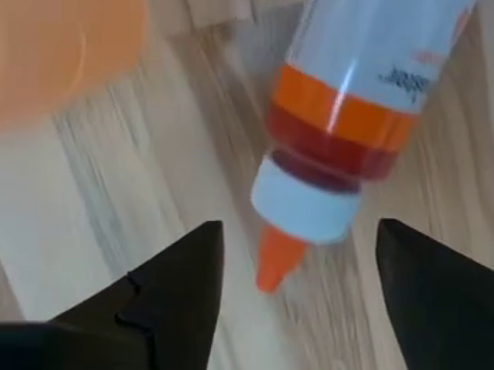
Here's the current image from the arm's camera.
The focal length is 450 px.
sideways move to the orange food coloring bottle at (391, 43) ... 1.5cm to the right
